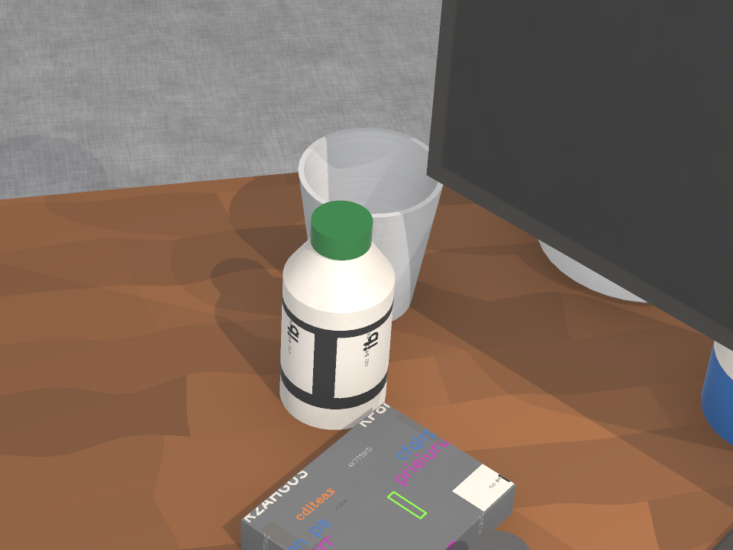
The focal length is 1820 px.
Query: In the actual world, the box @ [382, 494] is how far from the bottle @ [336, 321]?
Result: 8.7 centimetres or so.
Query: Say which is nearer to the lens: the box @ [382, 494] or point [615, 321].
Result: Going with the box @ [382, 494].
Query: Estimate the distance that separates point [671, 18] and point [615, 321].
Result: 30.4 centimetres
Query: In terms of distance to the camera, which is greater: the bottle @ [336, 321] or point [278, 118]?
Result: Point [278, 118], I'd say.
Query: What's the range from the camera to point [671, 18]?
Result: 73.3 centimetres from the camera.
